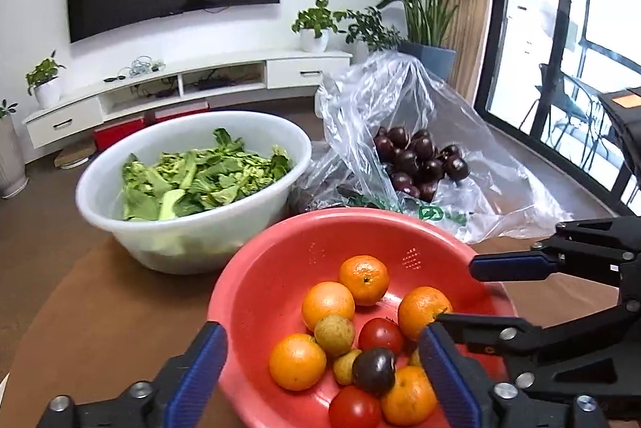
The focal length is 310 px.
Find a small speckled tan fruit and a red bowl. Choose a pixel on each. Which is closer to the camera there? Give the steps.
Small speckled tan fruit: pixel (333, 330), depth ≈ 18.0 cm
Red bowl: pixel (257, 296), depth ≈ 20.3 cm
Comparison: 18.0 < 20.3
Closer: small speckled tan fruit
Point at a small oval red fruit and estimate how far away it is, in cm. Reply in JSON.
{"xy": [355, 412], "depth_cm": 15.6}
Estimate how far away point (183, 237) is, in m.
0.208
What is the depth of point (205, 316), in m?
0.231
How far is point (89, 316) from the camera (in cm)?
21.6
